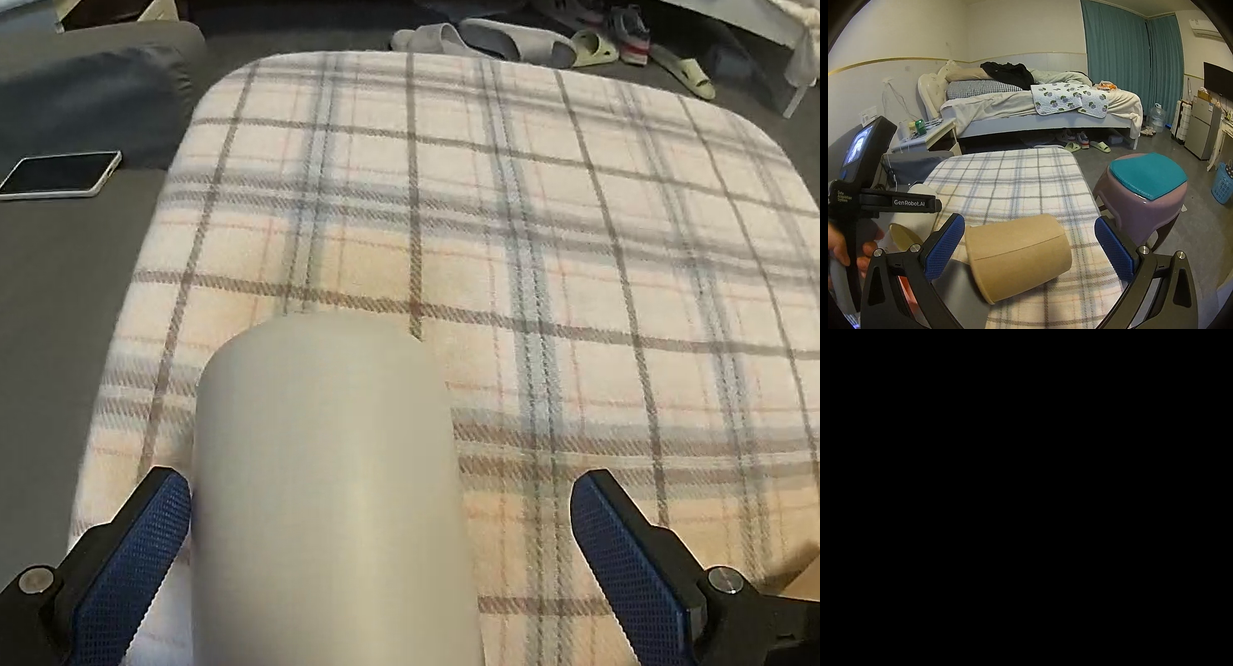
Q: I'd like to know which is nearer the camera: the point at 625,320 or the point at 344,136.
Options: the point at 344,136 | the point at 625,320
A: the point at 625,320
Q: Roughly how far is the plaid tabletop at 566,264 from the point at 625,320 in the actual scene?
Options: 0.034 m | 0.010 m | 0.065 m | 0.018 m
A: 0.034 m
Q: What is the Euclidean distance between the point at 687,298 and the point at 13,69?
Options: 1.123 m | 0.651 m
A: 0.651 m
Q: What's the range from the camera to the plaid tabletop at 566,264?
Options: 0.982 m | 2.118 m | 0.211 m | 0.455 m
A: 0.211 m
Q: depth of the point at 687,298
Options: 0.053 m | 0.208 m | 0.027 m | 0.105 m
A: 0.208 m
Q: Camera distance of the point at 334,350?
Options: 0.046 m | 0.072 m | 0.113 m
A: 0.113 m
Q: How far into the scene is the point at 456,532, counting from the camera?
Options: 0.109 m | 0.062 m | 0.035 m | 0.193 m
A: 0.109 m
